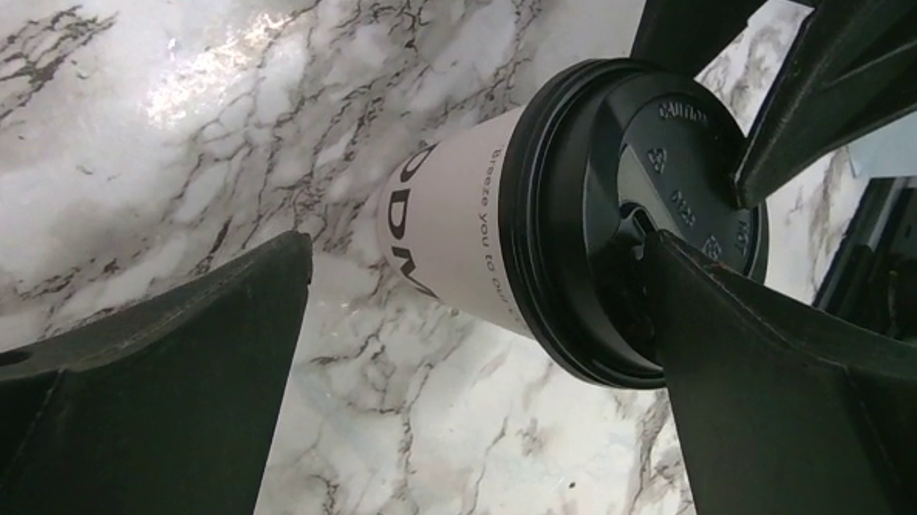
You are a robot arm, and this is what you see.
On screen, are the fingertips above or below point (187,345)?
above
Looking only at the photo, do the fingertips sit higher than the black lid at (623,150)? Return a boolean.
false
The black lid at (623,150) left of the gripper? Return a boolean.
false
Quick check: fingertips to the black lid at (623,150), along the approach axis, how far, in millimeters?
16
